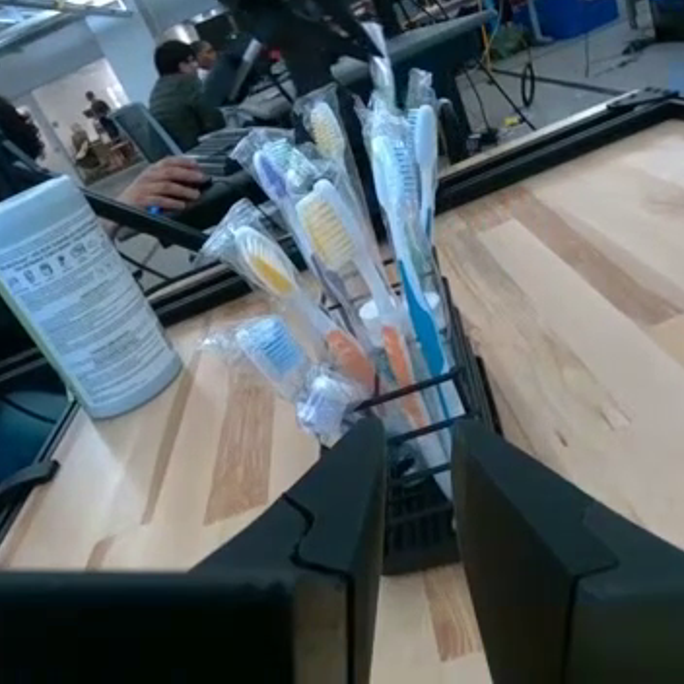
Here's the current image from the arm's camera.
Suppose a robot drags the white round container near [39, 245] a little to the left. Relative to the image, is that away from the centre or toward the centre?
(A) away from the centre
(B) toward the centre
(A)
Which half of the picture (left or right) would you mask so that the white round container near [39, 245] disappears?
(A) right
(B) left
(B)
